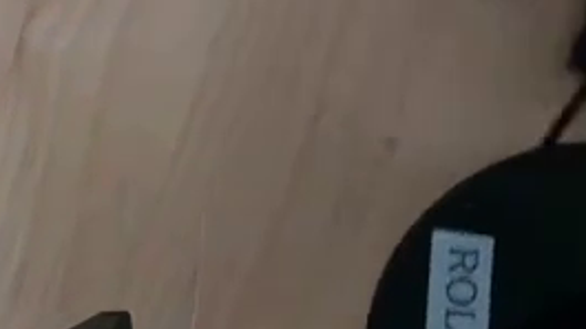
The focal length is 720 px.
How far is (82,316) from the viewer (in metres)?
0.154

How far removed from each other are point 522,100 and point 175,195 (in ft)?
0.239

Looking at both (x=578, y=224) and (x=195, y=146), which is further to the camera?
(x=195, y=146)

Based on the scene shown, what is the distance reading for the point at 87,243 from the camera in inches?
6.10

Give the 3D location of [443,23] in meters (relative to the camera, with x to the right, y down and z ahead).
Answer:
(0.030, -0.028, 0.144)

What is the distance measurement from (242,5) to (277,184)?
0.125 feet

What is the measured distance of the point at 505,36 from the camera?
14.1 cm

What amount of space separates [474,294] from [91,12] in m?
0.102

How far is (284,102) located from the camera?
149mm

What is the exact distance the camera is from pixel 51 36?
160mm

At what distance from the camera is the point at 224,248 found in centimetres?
14.9

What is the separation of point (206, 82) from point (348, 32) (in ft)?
0.102

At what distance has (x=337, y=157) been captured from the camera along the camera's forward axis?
0.478 feet

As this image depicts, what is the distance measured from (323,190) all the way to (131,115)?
0.146ft

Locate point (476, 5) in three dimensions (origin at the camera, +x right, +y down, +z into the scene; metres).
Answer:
(0.036, -0.031, 0.143)

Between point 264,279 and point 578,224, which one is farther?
point 264,279

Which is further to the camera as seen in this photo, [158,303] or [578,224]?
[158,303]

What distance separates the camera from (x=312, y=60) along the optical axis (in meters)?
0.148

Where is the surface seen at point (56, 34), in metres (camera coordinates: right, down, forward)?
(-0.052, -0.028, 0.160)

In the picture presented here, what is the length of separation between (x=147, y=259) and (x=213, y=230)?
0.052ft

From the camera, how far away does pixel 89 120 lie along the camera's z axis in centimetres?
15.7
